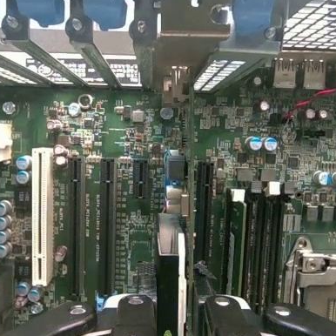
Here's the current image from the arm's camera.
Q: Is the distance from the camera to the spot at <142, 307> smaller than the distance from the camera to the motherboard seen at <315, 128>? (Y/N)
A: Y
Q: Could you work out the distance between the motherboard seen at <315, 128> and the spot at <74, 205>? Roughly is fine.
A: 16 cm
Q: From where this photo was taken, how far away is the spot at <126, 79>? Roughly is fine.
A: 20 cm
